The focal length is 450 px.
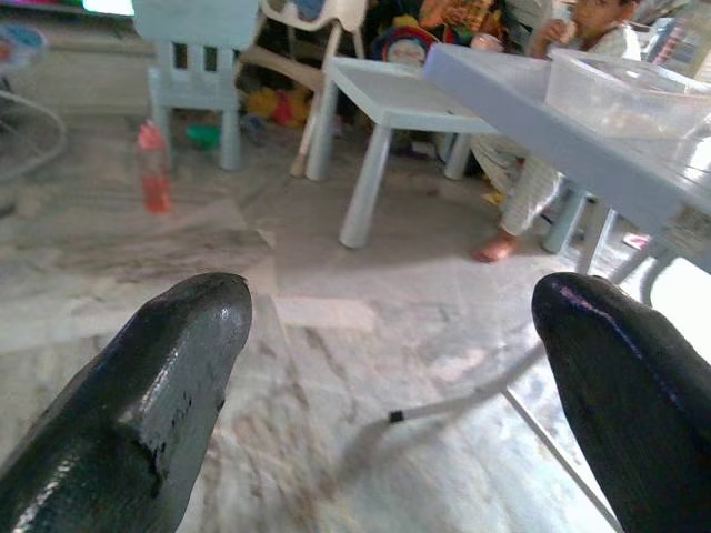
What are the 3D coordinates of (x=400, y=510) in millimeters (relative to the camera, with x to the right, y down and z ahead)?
(85, 471, 854)

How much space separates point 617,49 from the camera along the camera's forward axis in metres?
1.38

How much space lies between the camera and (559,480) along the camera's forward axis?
97.5 centimetres

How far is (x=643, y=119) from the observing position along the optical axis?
418mm

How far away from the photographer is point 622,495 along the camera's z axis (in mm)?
72

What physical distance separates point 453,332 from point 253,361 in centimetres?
55.2

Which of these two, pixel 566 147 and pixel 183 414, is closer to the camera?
pixel 183 414

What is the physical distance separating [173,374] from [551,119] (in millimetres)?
453

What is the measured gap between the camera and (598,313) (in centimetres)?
7.8

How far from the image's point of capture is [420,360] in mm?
1153

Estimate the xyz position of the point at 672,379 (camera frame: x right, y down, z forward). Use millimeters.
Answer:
(45, 17, 63)

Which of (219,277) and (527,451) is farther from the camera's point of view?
(527,451)

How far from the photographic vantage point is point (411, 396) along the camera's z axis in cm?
105.7

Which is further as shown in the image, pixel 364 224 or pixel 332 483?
pixel 364 224

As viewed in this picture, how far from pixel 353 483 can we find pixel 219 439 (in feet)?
0.91

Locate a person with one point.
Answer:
(578, 46)

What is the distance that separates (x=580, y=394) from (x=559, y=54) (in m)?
0.46

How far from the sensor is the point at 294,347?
1099mm
